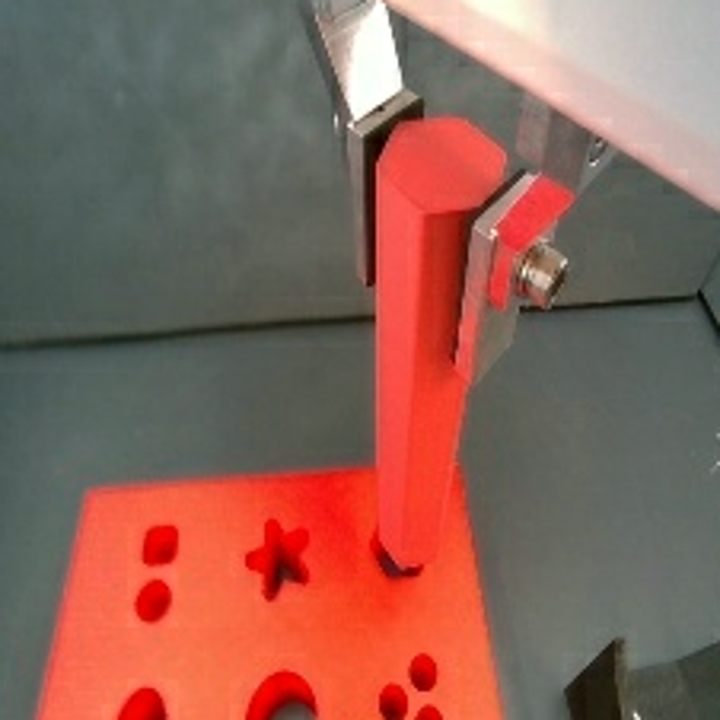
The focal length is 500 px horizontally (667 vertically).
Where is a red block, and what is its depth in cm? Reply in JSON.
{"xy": [195, 613], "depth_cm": 27.4}
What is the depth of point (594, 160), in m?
0.100
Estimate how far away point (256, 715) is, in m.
0.268
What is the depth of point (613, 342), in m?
0.463
